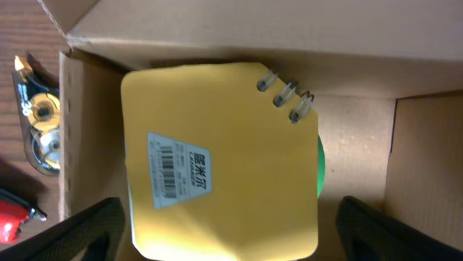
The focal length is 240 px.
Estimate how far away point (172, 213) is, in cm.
9.4
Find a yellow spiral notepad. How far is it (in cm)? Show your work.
Location: (221, 162)
Edges: (126, 162), (317, 160)
Span in the image = √((317 − 126)² + (162 − 160)²) = 191 px
Real span ≈ 7.7 cm
Distance from the camera = focal length × real span ÷ span in the image = 240 × 7.7 ÷ 191 = 9.7 cm
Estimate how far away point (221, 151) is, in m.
0.091
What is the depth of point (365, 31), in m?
0.086
